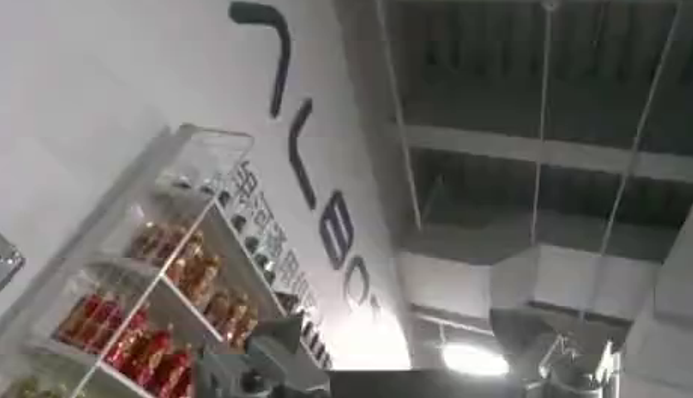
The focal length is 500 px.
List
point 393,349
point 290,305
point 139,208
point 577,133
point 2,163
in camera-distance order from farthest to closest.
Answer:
point 393,349 > point 577,133 > point 290,305 > point 139,208 > point 2,163

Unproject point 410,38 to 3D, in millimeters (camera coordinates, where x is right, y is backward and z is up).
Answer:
(552, -4254, 1365)

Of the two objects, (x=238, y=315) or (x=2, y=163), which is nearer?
(x=2, y=163)

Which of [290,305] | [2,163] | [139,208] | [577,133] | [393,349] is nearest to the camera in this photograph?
[2,163]

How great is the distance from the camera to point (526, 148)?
12.765 feet

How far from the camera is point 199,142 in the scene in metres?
2.18

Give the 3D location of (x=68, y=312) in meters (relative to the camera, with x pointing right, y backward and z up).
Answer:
(-0.944, -1.745, -0.388)

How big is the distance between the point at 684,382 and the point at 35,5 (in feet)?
19.20

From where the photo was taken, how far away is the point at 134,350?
1776 millimetres

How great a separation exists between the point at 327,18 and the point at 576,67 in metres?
2.09

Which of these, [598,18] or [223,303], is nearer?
[223,303]

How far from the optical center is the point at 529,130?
385.9 cm

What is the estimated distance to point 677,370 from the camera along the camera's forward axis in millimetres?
4615

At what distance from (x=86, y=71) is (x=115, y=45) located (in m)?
0.15

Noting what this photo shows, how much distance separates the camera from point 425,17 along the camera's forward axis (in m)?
4.13

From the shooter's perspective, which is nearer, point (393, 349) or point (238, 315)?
point (238, 315)

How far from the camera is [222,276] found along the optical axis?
2.29 meters

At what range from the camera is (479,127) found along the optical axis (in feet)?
13.23

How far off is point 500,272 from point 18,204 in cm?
420.4

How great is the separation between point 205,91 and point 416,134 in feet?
7.93

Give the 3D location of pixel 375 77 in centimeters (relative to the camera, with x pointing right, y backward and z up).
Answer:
(23.7, -393.8, 95.0)

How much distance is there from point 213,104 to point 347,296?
2.37m

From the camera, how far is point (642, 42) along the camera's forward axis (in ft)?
11.46
